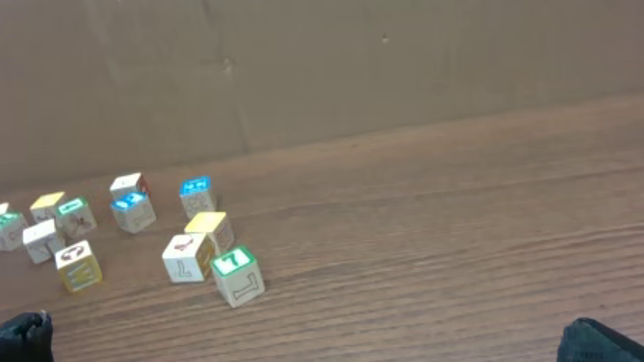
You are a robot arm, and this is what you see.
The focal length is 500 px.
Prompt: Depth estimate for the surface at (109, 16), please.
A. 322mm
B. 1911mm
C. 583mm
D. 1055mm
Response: C

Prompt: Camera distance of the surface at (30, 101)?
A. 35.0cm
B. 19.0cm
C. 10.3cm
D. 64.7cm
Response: D

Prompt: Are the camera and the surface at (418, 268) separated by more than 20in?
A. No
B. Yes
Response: A

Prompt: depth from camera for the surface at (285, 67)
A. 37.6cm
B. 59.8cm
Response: B

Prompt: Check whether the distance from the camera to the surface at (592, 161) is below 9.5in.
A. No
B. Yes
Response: A

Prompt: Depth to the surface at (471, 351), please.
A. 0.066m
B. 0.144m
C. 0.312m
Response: C

